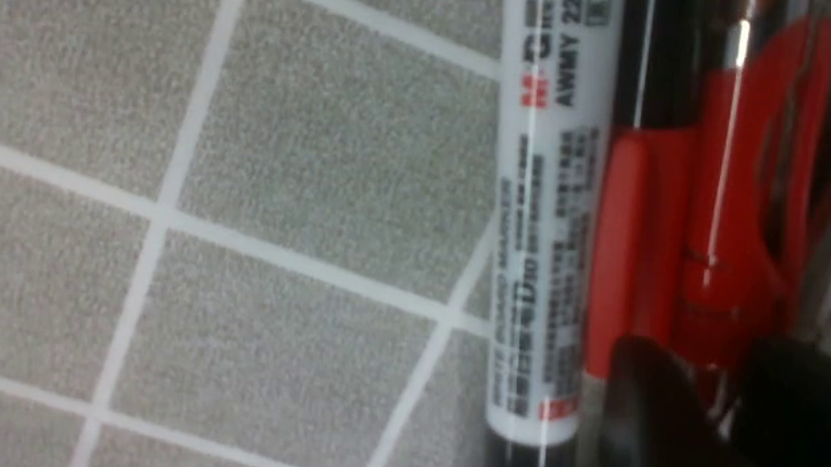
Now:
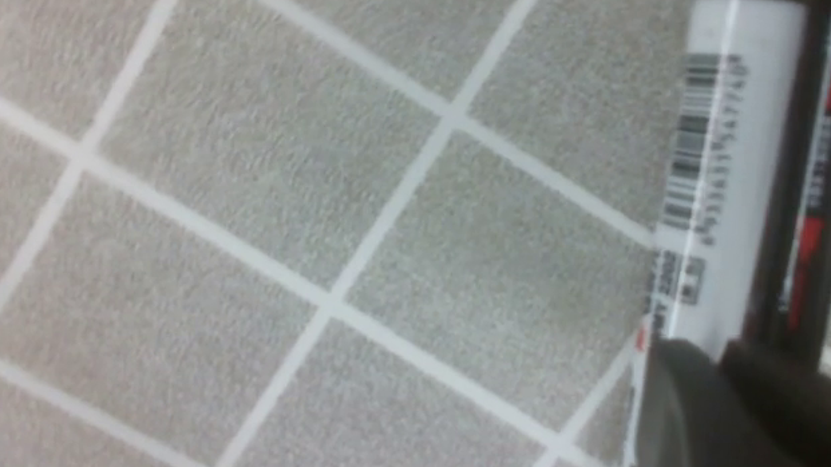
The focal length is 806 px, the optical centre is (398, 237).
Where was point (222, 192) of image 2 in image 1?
out of view
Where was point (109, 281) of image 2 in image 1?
out of view
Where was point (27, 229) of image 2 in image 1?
out of view
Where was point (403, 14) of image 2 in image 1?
out of view
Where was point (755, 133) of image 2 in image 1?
out of view
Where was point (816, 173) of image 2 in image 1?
out of view
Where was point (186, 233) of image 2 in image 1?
out of view
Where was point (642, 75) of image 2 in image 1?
out of view
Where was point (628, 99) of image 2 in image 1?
out of view
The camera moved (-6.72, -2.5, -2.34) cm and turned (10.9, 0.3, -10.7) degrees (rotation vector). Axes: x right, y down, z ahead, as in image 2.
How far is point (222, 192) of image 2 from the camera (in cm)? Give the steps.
Match in image 1: out of view, so can't triangulate
Depth ~ 14.1 cm
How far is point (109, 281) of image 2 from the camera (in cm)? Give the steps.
Match in image 1: out of view, so can't triangulate
Depth ~ 14.4 cm
